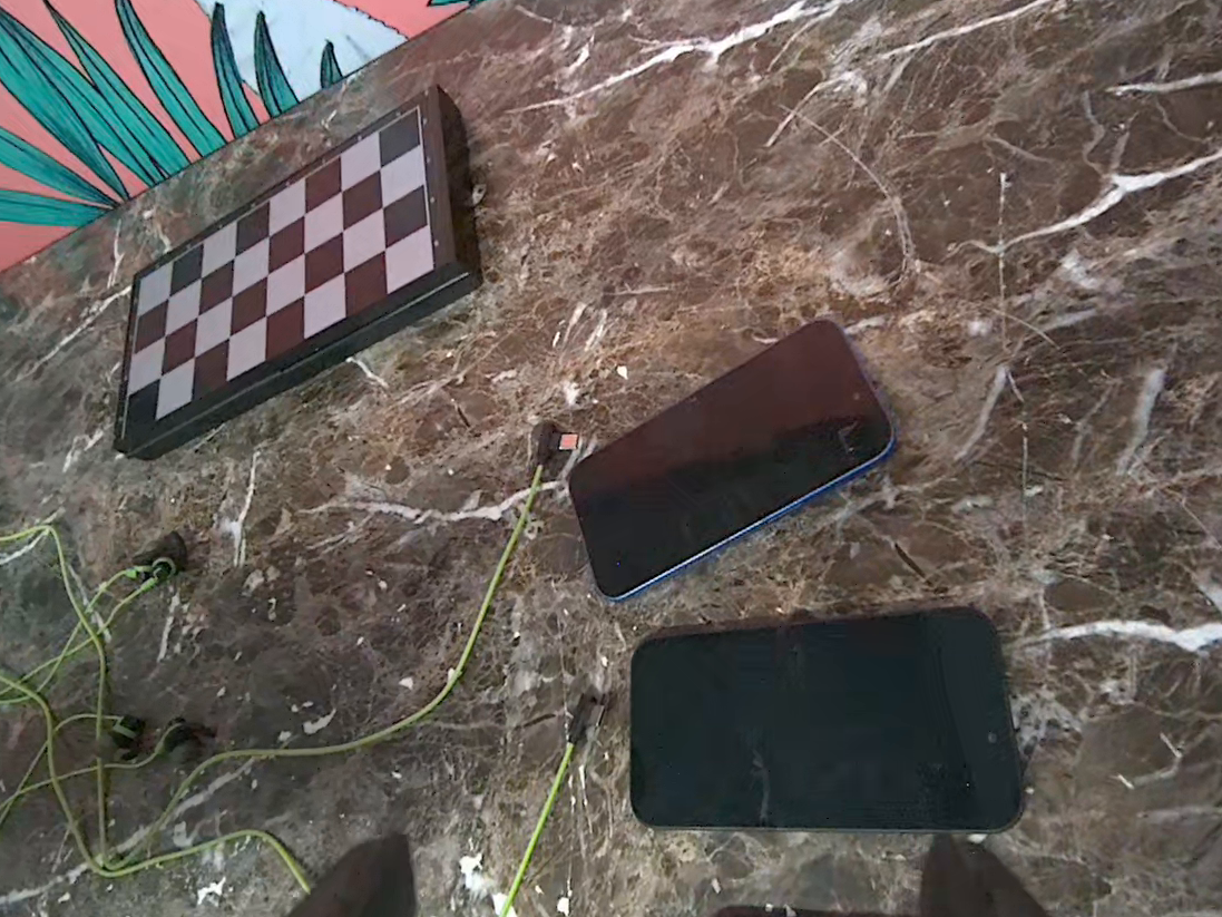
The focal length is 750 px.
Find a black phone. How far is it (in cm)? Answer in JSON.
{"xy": [834, 723], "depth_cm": 28.2}
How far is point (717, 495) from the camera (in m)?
0.331
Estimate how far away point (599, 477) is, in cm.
36.1
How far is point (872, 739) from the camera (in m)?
0.274
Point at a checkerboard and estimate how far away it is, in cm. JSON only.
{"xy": [344, 254], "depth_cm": 46.5}
